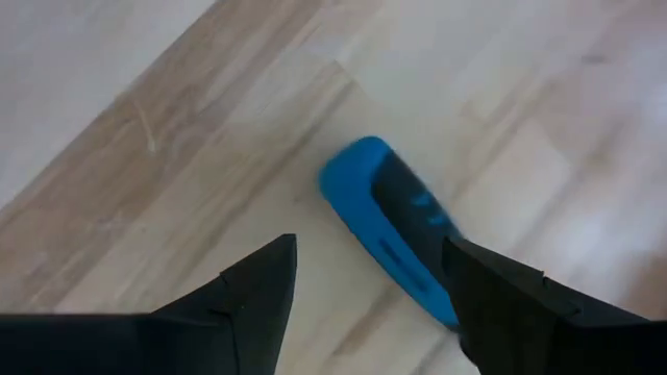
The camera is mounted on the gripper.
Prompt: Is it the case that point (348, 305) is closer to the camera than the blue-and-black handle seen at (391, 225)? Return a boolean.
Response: false

